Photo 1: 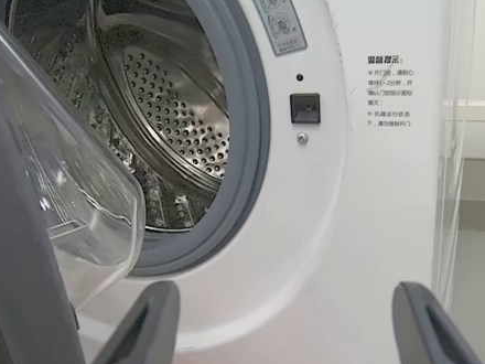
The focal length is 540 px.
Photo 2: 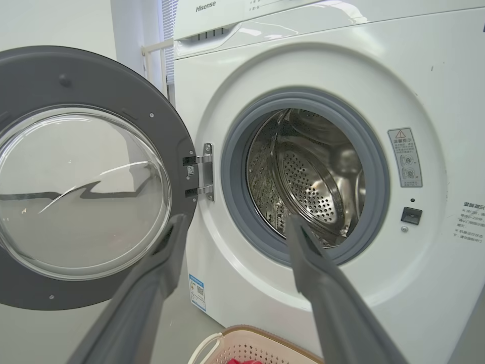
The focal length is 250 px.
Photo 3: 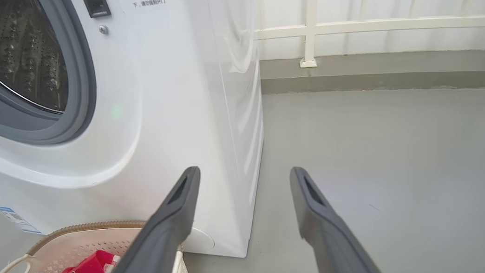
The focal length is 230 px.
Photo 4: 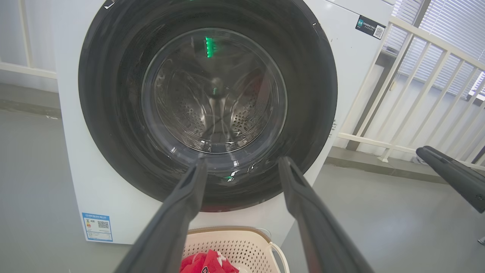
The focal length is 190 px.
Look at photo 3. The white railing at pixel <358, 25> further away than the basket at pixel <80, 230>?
yes

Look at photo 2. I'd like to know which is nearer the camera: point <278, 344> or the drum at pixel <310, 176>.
Point <278, 344> is in front.

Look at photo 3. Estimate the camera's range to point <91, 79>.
Approximately 0.251 meters.

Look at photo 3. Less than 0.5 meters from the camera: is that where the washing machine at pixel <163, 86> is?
yes

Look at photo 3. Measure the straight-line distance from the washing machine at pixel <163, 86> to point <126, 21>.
The distance is about 0.062 meters.

